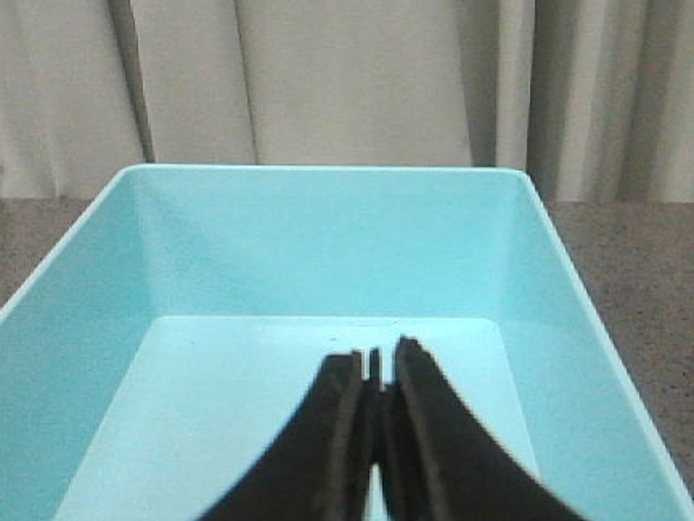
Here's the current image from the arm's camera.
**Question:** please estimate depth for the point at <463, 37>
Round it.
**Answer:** 63 cm

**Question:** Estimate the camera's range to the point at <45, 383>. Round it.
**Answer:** 35 cm

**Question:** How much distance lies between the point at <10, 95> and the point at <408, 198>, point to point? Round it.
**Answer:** 36 cm

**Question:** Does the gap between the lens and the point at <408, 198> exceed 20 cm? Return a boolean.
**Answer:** true

